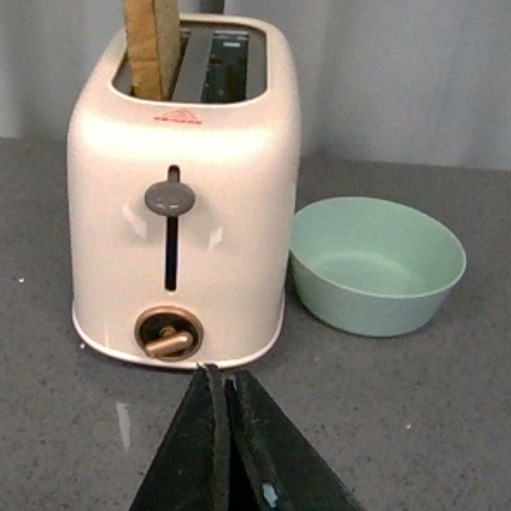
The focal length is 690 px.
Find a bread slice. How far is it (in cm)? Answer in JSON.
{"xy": [151, 4], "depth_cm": 36.0}
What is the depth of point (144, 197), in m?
0.341
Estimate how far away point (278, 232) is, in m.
0.369
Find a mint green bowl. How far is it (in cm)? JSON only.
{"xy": [377, 264], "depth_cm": 51.8}
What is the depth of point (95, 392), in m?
0.411
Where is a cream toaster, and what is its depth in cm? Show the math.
Location: (182, 182)
Endpoints: (68, 191), (294, 191)
Size in pixels = 294 − 68 = 226 px
Real size ≈ 11.8 cm
Depth = focal length × real size ÷ size in pixels = 690 × 11.8 ÷ 226 = 36.0 cm
